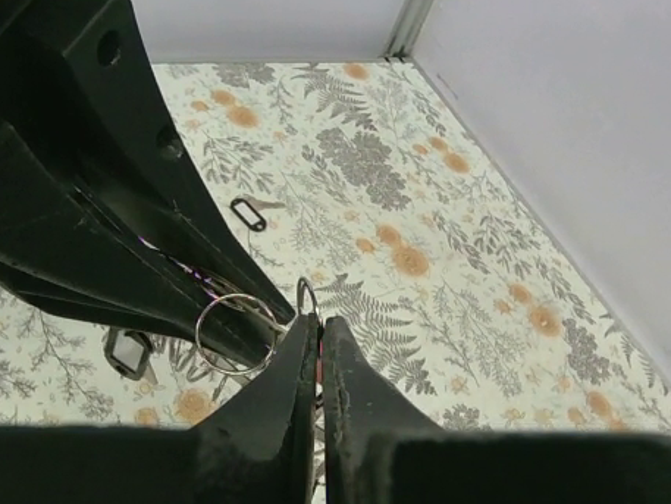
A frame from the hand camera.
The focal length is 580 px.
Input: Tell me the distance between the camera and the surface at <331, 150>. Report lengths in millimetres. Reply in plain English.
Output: Close to 741 millimetres.
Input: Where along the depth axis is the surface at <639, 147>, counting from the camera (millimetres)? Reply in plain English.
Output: 679 millimetres or so.
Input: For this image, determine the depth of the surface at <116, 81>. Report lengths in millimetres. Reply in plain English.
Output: Approximately 123 millimetres.
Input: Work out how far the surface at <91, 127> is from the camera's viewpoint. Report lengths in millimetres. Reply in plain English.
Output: About 129 millimetres from the camera.
